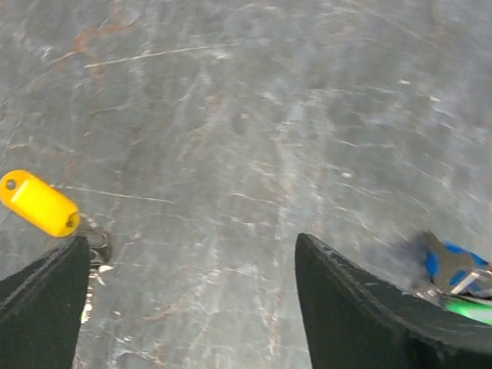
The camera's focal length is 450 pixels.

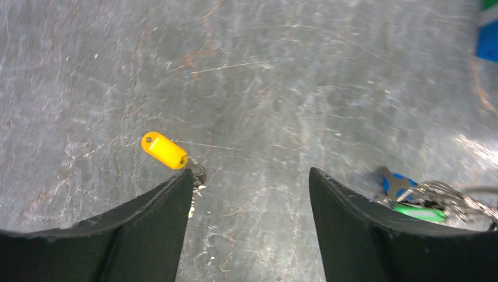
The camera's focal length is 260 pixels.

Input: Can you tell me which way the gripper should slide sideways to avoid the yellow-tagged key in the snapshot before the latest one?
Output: Right
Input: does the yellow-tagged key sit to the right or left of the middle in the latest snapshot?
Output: Left
